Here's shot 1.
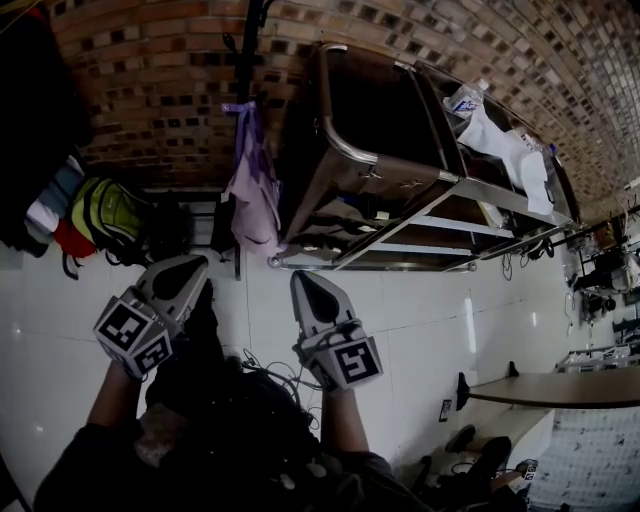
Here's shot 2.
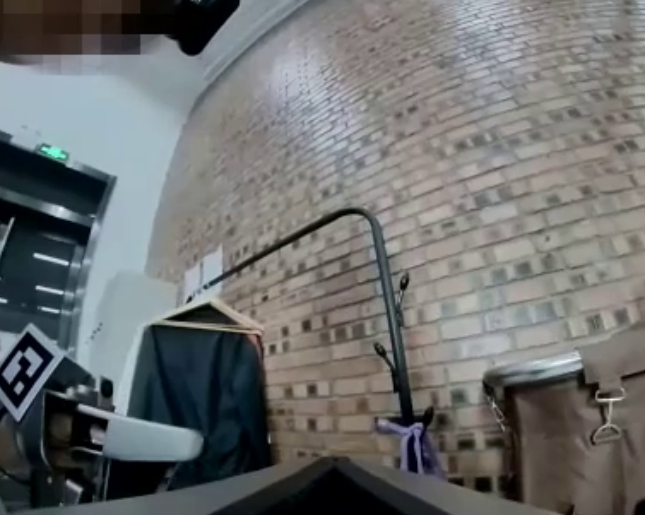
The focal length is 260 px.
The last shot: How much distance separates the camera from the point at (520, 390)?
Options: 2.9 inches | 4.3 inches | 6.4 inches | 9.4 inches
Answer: 9.4 inches
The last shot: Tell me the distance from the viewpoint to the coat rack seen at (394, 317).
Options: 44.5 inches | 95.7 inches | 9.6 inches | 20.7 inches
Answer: 20.7 inches
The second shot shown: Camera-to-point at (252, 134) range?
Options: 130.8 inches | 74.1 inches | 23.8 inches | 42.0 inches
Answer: 74.1 inches
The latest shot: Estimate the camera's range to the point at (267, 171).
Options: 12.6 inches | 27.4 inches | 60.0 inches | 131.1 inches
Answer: 60.0 inches
